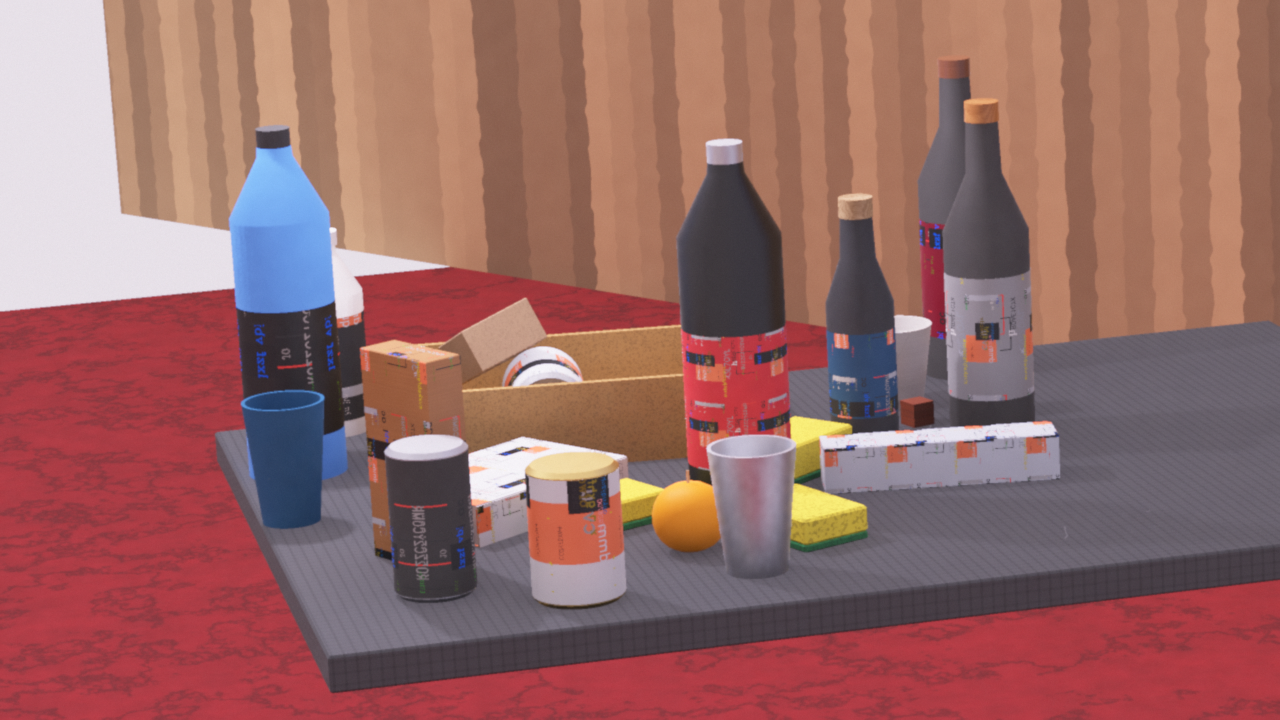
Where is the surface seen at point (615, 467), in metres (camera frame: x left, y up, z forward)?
(0.019, -0.084, 3.112)

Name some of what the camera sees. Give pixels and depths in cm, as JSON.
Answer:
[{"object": "box", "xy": [939, 457], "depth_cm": 339.9}, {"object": "cup", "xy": [286, 455], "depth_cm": 337.0}]

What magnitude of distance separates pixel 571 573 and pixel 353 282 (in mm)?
655

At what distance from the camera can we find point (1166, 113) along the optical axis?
269.18 inches

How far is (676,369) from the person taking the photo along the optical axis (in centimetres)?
372.8

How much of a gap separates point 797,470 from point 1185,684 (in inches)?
79.58

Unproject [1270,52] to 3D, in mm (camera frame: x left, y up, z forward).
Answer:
(-1049, 512, 6657)

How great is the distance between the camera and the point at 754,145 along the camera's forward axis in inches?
297.09

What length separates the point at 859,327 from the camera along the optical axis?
346.9 cm

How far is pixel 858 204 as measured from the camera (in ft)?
11.349

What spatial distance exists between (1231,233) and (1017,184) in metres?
0.469

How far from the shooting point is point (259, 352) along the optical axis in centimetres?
351.4

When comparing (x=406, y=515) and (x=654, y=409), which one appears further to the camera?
(x=654, y=409)

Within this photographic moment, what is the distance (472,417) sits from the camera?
3523mm

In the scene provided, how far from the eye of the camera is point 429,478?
3127 millimetres

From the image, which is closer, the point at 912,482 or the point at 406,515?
the point at 406,515

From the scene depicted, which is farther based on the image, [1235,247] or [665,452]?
[1235,247]

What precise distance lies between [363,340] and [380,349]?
450 mm
